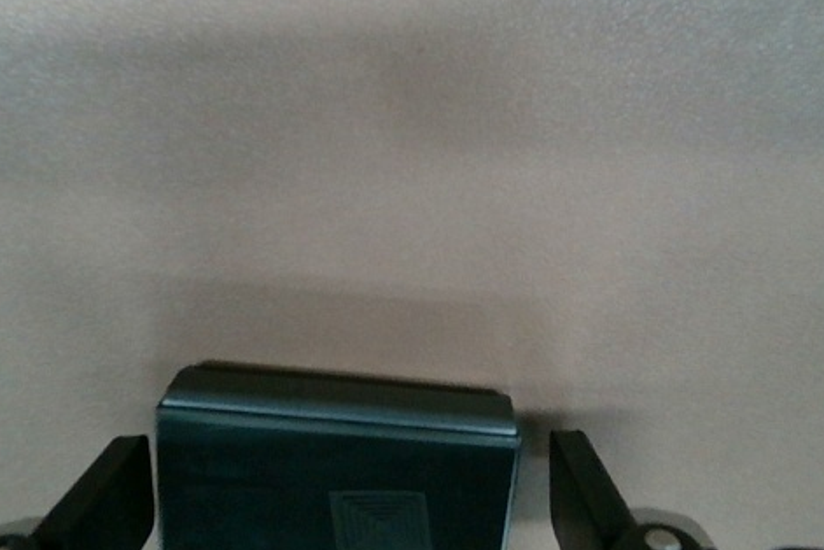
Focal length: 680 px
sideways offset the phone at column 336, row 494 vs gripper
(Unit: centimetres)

left 0.1

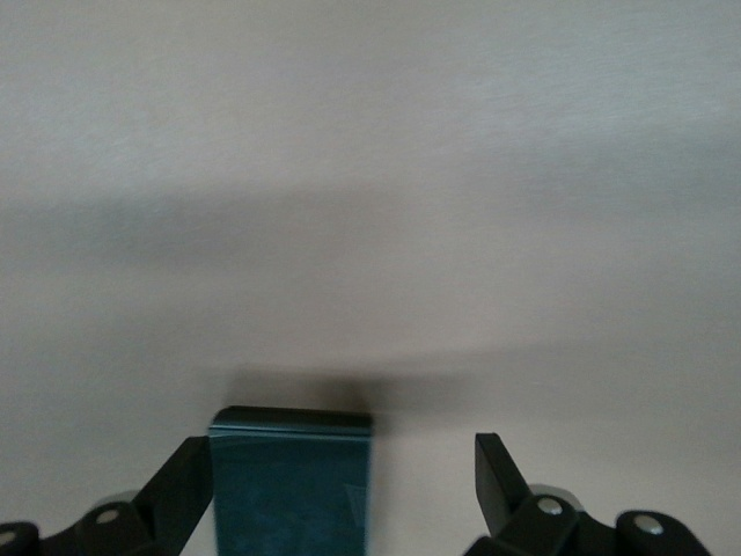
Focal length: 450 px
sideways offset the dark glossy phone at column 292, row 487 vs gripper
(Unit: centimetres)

left 2.5

